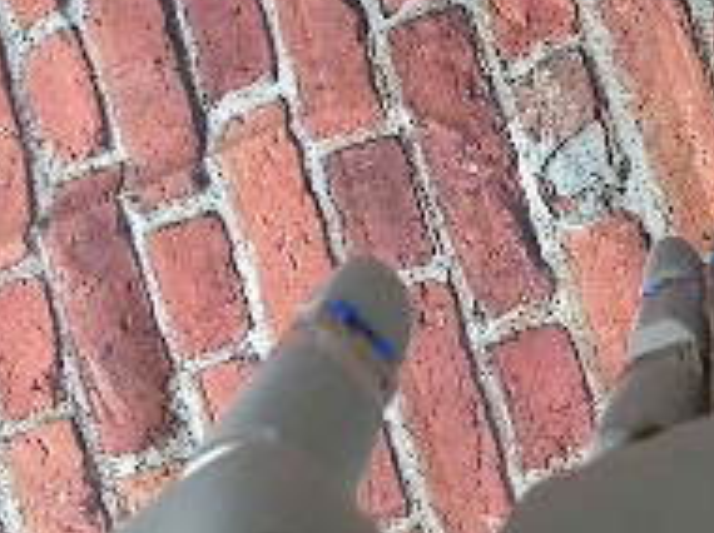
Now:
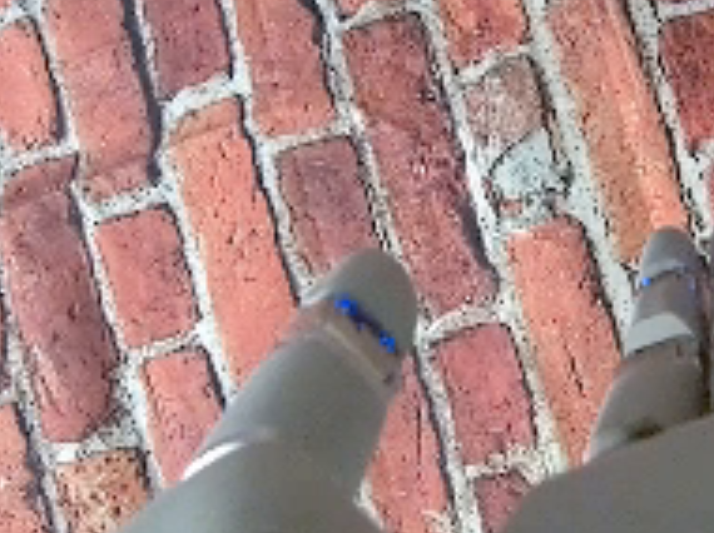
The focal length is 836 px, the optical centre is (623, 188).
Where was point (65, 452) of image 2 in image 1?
[124, 465]
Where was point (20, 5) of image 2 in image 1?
[61, 14]
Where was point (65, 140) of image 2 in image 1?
[111, 149]
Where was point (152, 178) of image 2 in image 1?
[200, 185]
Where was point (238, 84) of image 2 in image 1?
[283, 87]
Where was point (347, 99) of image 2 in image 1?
[394, 98]
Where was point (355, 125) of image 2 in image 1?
[403, 125]
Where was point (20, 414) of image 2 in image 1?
[77, 428]
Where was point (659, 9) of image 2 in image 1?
out of view
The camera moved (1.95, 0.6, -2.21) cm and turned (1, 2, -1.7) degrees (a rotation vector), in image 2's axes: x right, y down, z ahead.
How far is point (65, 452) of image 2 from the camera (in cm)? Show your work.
In image 1: (124, 465)
Lens distortion: small, but non-square pixels can throw off triangulation
Depth ≈ 57.2 cm
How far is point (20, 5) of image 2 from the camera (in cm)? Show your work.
In image 1: (61, 14)
Lens distortion: small, but non-square pixels can throw off triangulation
Depth ≈ 60.3 cm
